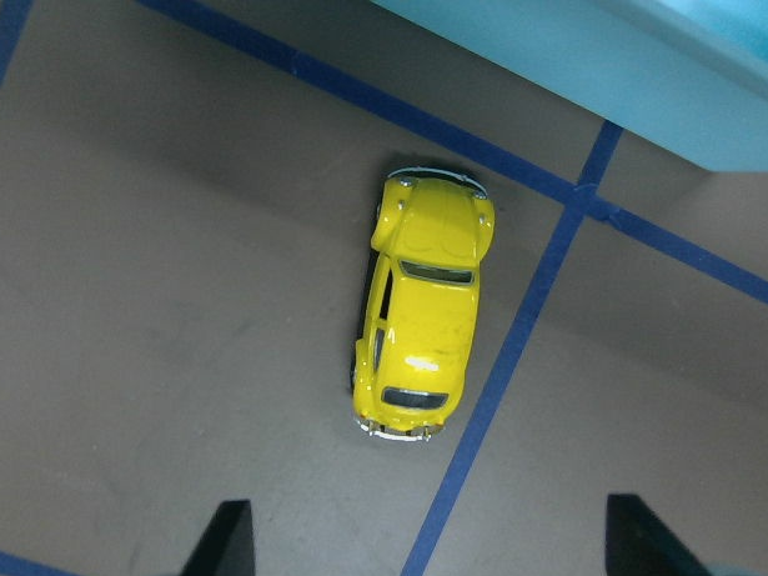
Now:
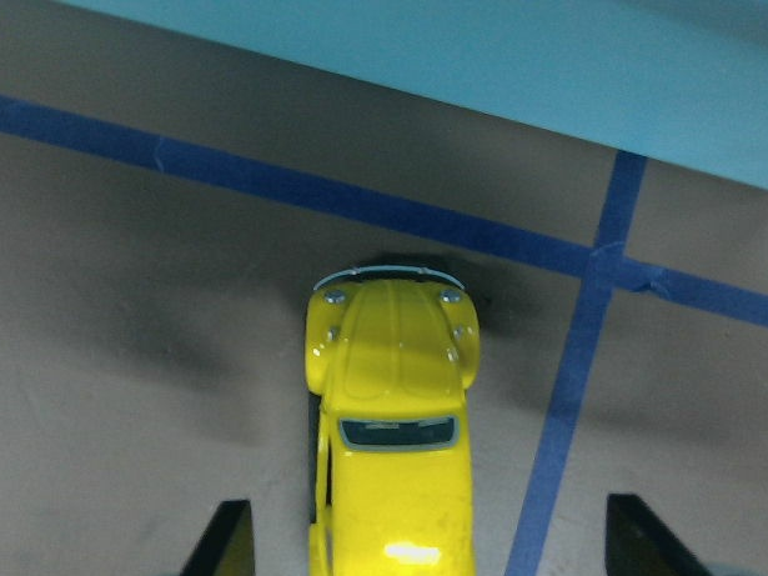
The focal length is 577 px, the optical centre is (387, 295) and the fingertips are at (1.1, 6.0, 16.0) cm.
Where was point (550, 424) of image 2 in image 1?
[526, 302]
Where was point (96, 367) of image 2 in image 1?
[226, 207]
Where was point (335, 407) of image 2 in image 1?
[396, 252]
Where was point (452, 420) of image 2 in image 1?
[470, 273]
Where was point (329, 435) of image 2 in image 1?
[389, 270]
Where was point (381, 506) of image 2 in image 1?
[420, 314]
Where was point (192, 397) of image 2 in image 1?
[288, 239]
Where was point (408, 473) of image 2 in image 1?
[440, 297]
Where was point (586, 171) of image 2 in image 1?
[581, 131]
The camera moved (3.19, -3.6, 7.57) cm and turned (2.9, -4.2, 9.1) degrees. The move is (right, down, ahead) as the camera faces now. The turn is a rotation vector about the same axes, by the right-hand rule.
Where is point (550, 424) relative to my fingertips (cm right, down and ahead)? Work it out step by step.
In image 1: (526, 302)
Lens distortion: small
Without the rotation = (526, 302) rotated by (-2.9, 4.2, -9.1) degrees = (573, 306)
Shift in y = 306 − 424 = -118 px
Pixels from centre = 306 − 295 = 11 px
Depth = (focal length × move down − pixels from centre × move ahead) ÷ shift = (577 × (-3.6) − 11 × 7.57) ÷ (-118) = (-2077.2 − 83.27) ÷ (-118) = -2160.47 ÷ (-118) = 18.3 cm
Right of the camera = (x − centre x) × depth ÷ focal length = (550 − 387) × 18.3 ÷ 577 = 5.2 cm
Down from the camera = (y − centre y) × depth ÷ focal length = (424 − 295) × 18.3 ÷ 577 = 4.1 cm
From the fingertips = (right, down, depth) − fingertips = (5.2, 4.1, 18.3) − (1.1, 6.0, 16.0) = (4.1, -1.9, 2.3) cm
Would closing now pinch that exact spot? no
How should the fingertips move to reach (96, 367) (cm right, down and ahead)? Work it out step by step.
In image 1: (226, 207)
Lens distortion: small
Without the rotation = (226, 207) rotated by (-2.9, 4.2, -9.1) degrees = (262, 260)
Shift in x = 262 − 96 = 166 px
Pixels from centre = 262 − 387 = -125 px
Depth = (focal length × move right − pixels from centre × move ahead) ÷ shift = (577 × 3.19 − (-125) × 7.57) ÷ 166 = (1840.63 − (-946.25)) ÷ 166 = 2786.88 ÷ 166 = 16.8 cm
Right of the camera = (x − centre x) × depth ÷ focal length = (96 − 387) × 16.8 ÷ 577 = -8.5 cm
Down from the camera = (y − centre y) × depth ÷ focal length = (367 − 295) × 16.8 ÷ 577 = 2.1 cm
From the fingertips = (right, down, depth) − fingertips = (-8.5, 2.1, 16.8) − (1.1, 6.0, 16.0) = (-9.6, -3.9, 0.8) cm
Would closing now pinch that exact spot? no
